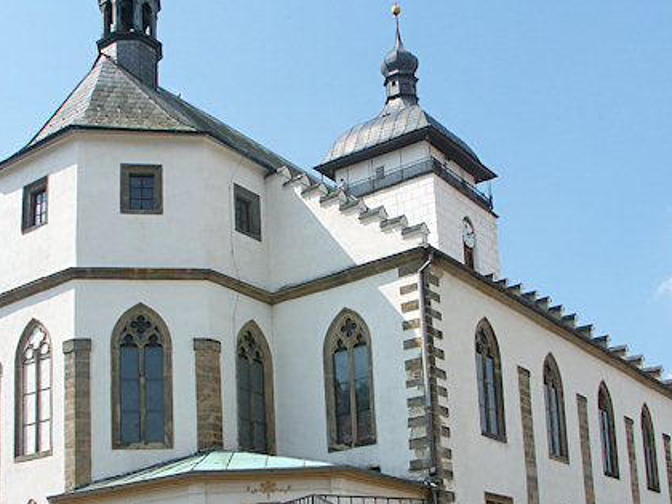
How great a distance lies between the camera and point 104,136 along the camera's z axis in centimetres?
2887

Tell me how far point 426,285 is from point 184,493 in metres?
7.51

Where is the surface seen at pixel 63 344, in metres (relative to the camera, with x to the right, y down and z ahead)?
(-6.36, 2.16, 27.23)

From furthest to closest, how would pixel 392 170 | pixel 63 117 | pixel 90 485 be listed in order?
pixel 392 170
pixel 63 117
pixel 90 485

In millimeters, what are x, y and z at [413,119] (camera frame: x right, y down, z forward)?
(3185, -5452, 47908)

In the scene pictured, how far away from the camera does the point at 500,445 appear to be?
95.3 feet

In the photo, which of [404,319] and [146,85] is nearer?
[404,319]

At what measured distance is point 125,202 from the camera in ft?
93.8

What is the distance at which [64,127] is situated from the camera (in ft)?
94.5

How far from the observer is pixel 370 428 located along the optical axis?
1068 inches

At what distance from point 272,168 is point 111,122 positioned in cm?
462

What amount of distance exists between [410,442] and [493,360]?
4817mm

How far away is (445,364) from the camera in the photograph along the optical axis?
27227 mm

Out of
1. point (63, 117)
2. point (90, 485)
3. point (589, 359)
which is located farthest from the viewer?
point (589, 359)

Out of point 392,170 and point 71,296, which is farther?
point 392,170

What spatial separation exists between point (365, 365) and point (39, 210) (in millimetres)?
9134

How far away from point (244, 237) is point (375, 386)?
5.51 metres

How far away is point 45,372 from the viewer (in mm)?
27660

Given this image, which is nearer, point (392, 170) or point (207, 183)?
point (207, 183)

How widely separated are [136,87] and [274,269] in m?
6.09

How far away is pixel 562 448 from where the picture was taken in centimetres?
3325

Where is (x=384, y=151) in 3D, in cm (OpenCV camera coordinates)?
(201, -415, 4801)

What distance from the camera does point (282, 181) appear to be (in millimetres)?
31018
